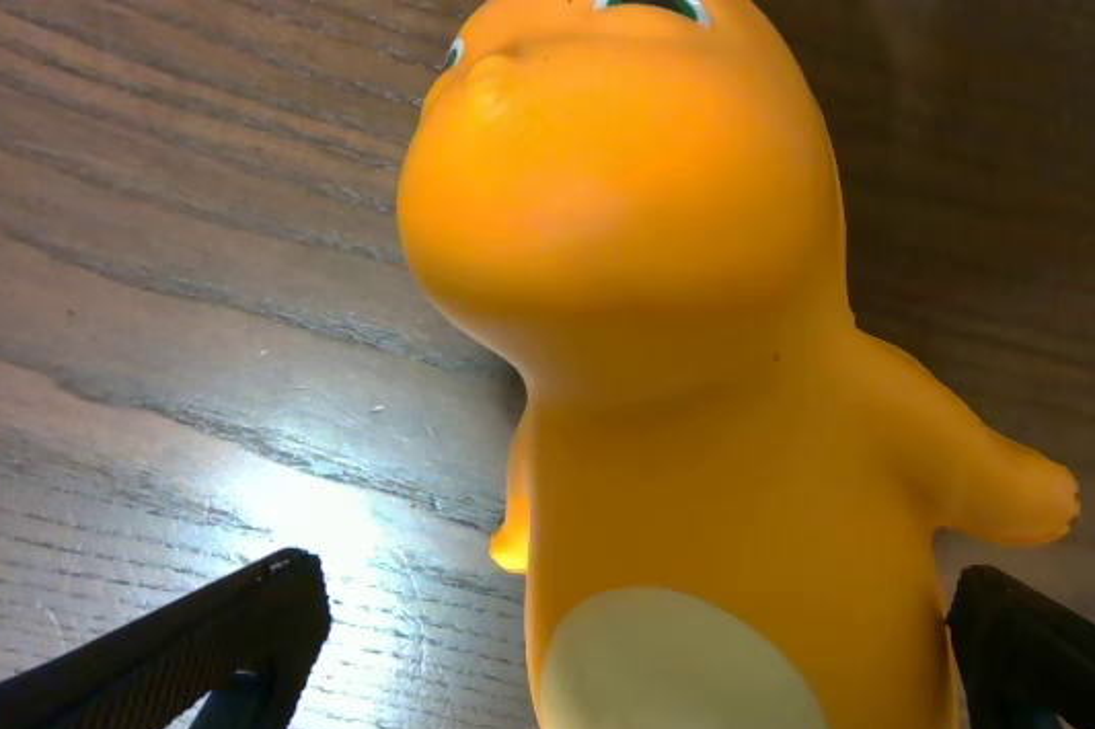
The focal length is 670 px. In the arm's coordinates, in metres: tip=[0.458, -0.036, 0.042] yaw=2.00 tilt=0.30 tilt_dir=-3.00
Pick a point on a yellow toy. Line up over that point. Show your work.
Yellow toy: pixel (750, 454)
Going straight down, the gripper lands at: (631, 611)
Gap right in the image ≈ 0.015 m
Gap up in the image ≈ 0.024 m
Image right, in the arm's axes = (cos(yaw), sin(yaw)) = (cos(2.00), sin(2.00)) = (-0.416, 0.909)
Image up, in the arm's axes = (-sin(yaw), cos(yaw)) = (-0.909, -0.416)
Move = gap right × image right + gap up × image up = 0.015 × (-0.416, 0.909) + 0.024 × (-0.909, -0.416) = (-0.028, 0.004) m
New position = tip + move = (0.458, -0.036) + (-0.028, 0.004) = (0.430, -0.032) m
Length of the move = √((-0.028)² + 0.004²) = 0.028 m
Already lined up (within 0.02 m)? 0.028 ≥ 0.02, so no
